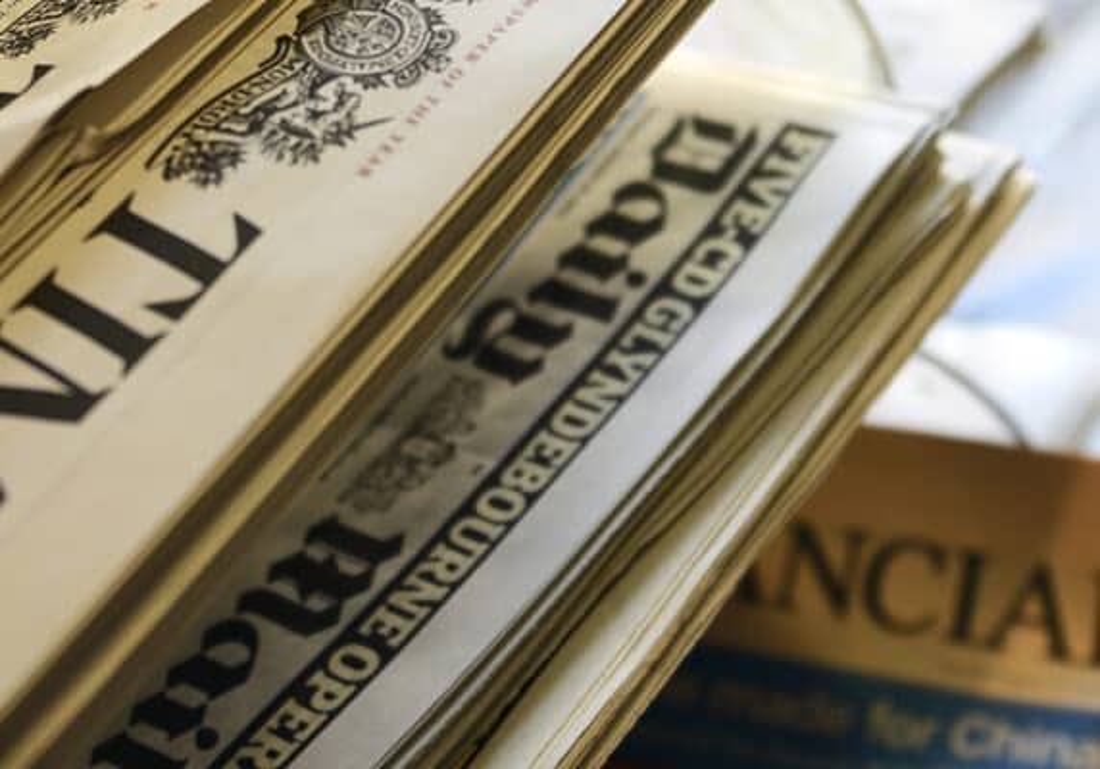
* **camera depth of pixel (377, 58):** 0.544 m
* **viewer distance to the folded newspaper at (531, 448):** 0.618 m
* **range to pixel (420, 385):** 0.655 m
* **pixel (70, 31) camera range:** 0.553 m
